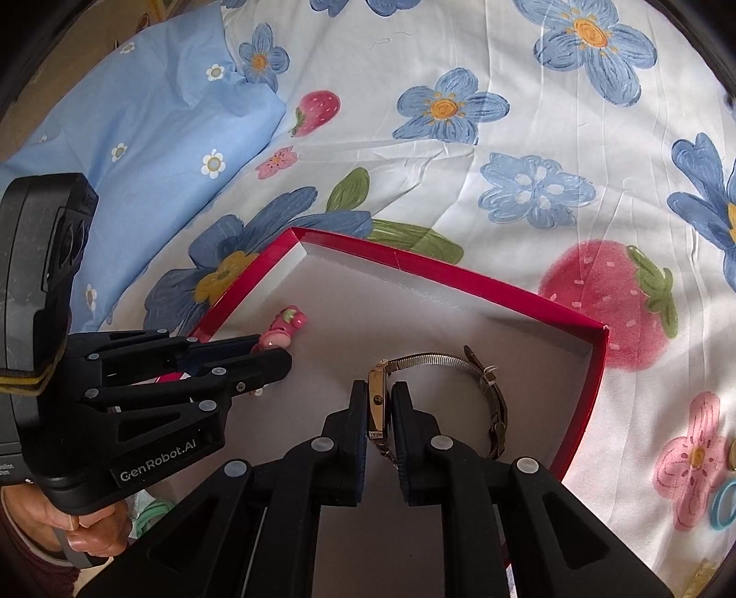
Q: From this vantage point, how far off is the spot at [143, 269]?
(A) 0.349 m
(B) 0.615 m
A: (A) 0.349 m
Q: I need to know which is nearer the camera, the spot at [239, 237] or the spot at [459, 297].
(A) the spot at [459, 297]
(B) the spot at [239, 237]
A: (A) the spot at [459, 297]
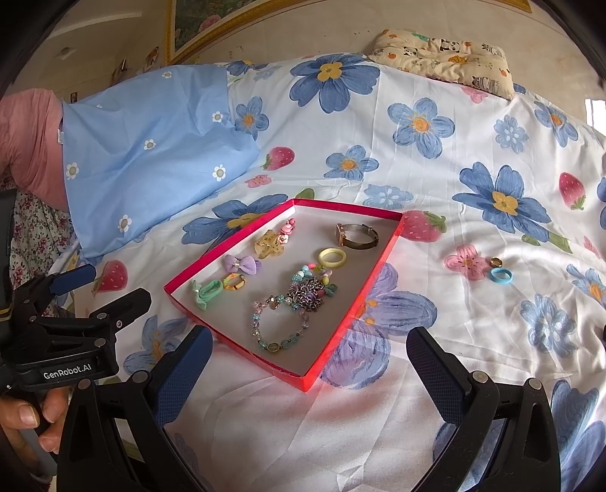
Q: From this vantage point, how far off is the spot at [406, 222]?
(A) 0.411 m
(B) 0.203 m
A: (A) 0.411 m
Q: I need to know which is nearer the camera, the spot at [244, 217] or the spot at [411, 389].
(A) the spot at [244, 217]
(B) the spot at [411, 389]
A: (B) the spot at [411, 389]
